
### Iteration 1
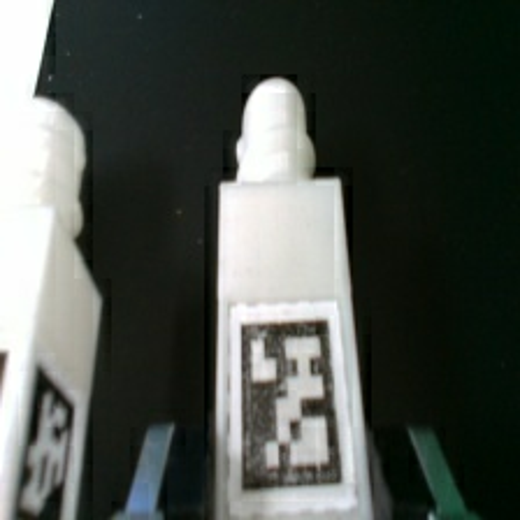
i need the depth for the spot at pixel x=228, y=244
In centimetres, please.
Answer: The spot at pixel x=228, y=244 sits about 8.3 centimetres away.

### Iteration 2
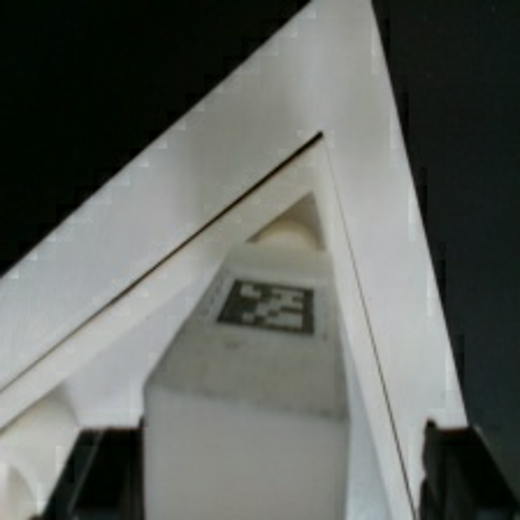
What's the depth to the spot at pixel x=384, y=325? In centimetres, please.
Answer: Approximately 11.0 centimetres.
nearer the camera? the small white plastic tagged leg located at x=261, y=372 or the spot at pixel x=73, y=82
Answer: Closer: the small white plastic tagged leg located at x=261, y=372
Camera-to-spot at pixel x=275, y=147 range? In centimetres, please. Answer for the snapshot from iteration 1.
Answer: The depth is 9.2 centimetres.
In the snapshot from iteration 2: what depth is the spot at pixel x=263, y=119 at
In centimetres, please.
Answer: The camera is 10.8 centimetres from the spot at pixel x=263, y=119.
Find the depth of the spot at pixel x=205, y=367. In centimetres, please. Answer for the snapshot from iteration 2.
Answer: Its depth is about 5.9 centimetres.
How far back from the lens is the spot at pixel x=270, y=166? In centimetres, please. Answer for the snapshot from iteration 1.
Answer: It's about 9.0 centimetres away.
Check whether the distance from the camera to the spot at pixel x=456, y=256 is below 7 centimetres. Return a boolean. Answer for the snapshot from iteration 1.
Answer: false
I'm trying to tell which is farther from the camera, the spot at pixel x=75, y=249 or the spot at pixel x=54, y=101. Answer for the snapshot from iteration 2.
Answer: the spot at pixel x=54, y=101
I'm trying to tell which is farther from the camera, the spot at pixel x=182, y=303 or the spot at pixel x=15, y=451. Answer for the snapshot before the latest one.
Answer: The spot at pixel x=182, y=303, I'd say.
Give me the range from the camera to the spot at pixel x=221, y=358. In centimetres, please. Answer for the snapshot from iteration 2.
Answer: Roughly 6.2 centimetres from the viewpoint.
